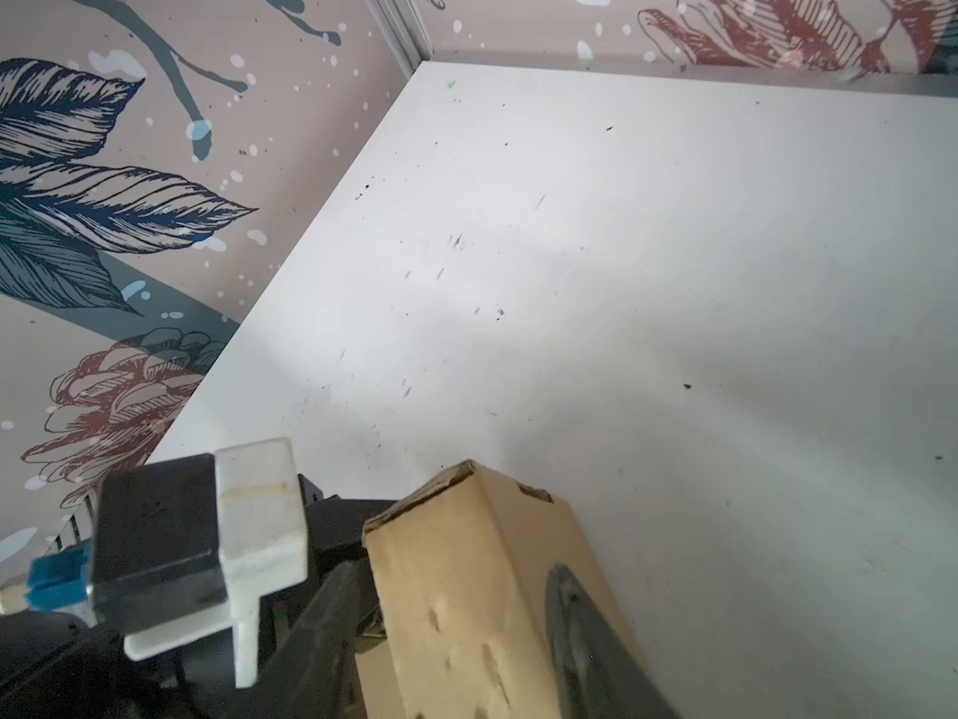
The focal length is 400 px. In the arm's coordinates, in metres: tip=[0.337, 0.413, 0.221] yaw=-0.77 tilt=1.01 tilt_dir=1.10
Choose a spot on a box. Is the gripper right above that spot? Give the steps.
Box: pixel (467, 545)
Going straight down, the gripper lands at: (499, 581)
Error right in the picture ≈ -0.010 m
Error up in the picture ≈ 0.009 m
Picture right, in the arm's axes = (cos(yaw), sin(yaw)) = (cos(-0.77), sin(-0.77)) = (0.718, -0.696)
Picture up, in the arm's axes = (-sin(yaw), cos(yaw)) = (0.696, 0.718)
Move = error right × picture right + error up × picture up = -0.010 × (0.718, -0.696) + 0.009 × (0.696, 0.718) = (-0.001, 0.013) m
Target = tip + move = (0.337, 0.413) + (-0.001, 0.013) = (0.336, 0.426) m
Length of the move = √((-0.001)² + 0.013²) = 0.013 m
Lined up (within 0.02 m)? 0.013 < 0.02, so yes
